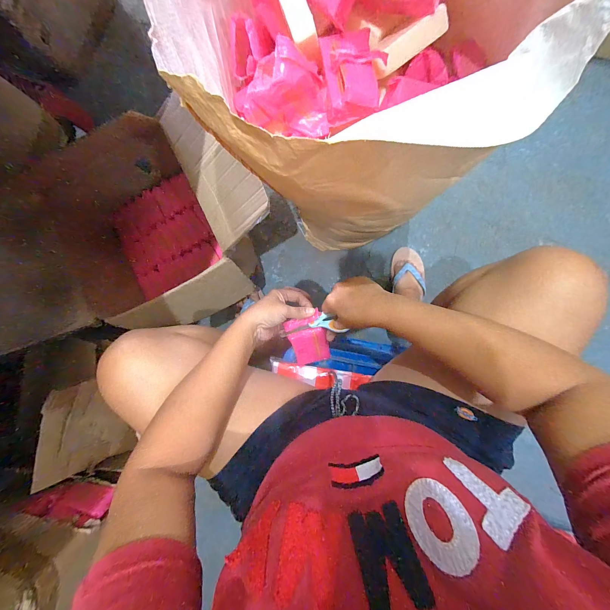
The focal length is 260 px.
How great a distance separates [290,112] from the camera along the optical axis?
319 millimetres

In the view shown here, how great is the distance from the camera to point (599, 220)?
709 millimetres

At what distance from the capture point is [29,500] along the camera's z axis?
1.725ft

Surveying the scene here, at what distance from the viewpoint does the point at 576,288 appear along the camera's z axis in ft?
0.961

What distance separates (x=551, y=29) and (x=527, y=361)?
0.881 ft

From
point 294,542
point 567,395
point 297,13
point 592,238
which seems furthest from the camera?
point 592,238

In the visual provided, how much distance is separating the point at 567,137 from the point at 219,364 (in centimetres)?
109.3

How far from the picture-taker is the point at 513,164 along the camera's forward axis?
2.465 ft

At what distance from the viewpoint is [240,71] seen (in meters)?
0.359

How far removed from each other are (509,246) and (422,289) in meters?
0.281

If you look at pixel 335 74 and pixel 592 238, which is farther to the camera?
pixel 592 238

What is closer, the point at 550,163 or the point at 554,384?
the point at 554,384

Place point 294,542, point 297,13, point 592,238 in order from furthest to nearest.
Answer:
point 592,238 > point 297,13 > point 294,542

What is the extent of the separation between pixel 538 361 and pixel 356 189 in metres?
0.257

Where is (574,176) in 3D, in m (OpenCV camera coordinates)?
(0.735, -0.351, 0.716)

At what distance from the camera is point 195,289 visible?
56.9 cm

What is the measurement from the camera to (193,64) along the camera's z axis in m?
0.256

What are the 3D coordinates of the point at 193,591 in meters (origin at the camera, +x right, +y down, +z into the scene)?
(-0.096, 0.247, 0.226)

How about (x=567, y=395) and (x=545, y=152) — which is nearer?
(x=567, y=395)

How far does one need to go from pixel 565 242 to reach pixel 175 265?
1.099 metres

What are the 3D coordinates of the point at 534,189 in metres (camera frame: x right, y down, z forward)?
(0.644, -0.323, 0.738)

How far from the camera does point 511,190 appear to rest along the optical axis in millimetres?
746

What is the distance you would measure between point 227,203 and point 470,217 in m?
0.665
